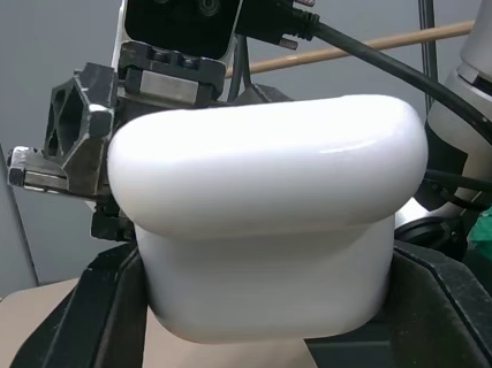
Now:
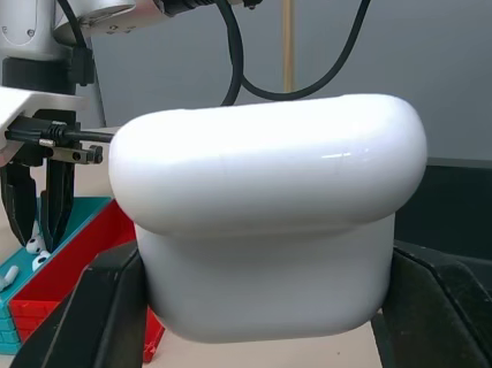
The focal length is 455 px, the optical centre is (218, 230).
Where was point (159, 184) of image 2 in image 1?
moved
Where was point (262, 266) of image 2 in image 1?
moved
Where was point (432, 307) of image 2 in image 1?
on the gripper
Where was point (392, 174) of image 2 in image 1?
on the gripper
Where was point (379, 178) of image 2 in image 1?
on the gripper
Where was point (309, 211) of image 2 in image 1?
on the gripper
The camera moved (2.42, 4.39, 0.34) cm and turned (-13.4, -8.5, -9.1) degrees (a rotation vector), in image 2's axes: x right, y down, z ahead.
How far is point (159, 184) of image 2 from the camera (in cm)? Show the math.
In image 1: it moved, so can't triangulate
Estimated depth ≈ 7.0 cm
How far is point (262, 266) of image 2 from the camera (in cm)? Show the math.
In image 1: it moved, so can't triangulate
Estimated depth ≈ 8.4 cm
